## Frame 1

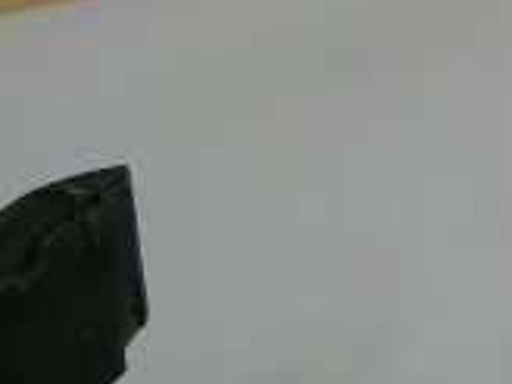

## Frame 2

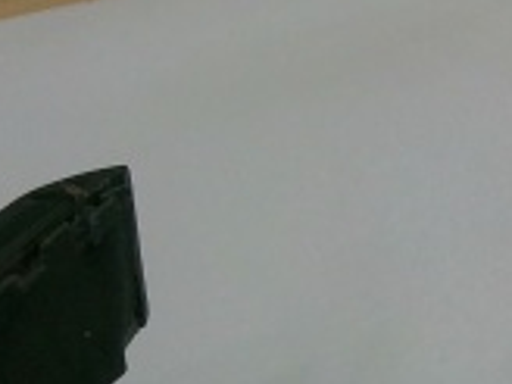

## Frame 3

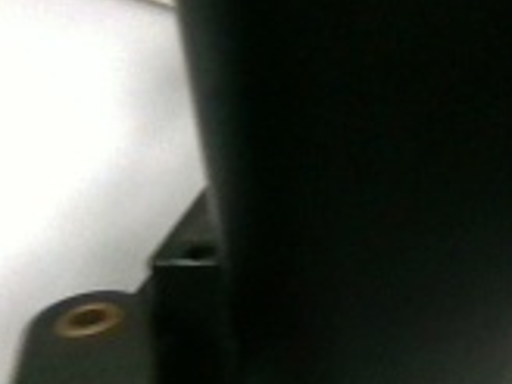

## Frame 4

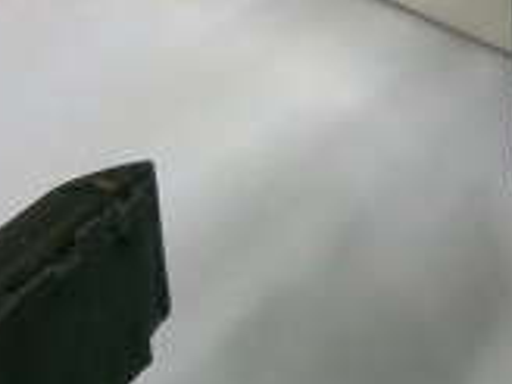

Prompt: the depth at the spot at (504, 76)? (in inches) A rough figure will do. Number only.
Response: 11

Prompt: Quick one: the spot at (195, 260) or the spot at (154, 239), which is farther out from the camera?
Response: spot at (195, 260)

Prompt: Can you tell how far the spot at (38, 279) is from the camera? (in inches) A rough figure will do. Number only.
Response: 3

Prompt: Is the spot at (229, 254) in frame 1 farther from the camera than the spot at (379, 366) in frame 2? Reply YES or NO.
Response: YES.

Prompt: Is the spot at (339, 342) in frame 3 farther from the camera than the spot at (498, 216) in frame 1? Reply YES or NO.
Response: NO.

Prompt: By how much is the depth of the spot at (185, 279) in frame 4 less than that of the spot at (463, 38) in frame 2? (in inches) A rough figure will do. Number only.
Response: 3

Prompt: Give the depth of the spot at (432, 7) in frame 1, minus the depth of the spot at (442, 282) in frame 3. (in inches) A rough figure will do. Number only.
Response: 11

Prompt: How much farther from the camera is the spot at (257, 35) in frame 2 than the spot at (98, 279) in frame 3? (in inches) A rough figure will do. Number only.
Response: 6

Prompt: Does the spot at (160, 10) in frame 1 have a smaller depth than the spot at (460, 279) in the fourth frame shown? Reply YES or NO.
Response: NO.

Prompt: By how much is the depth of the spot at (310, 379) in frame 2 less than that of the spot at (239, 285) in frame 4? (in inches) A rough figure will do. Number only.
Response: 2

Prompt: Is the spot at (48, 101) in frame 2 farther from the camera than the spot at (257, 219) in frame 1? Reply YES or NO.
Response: YES.

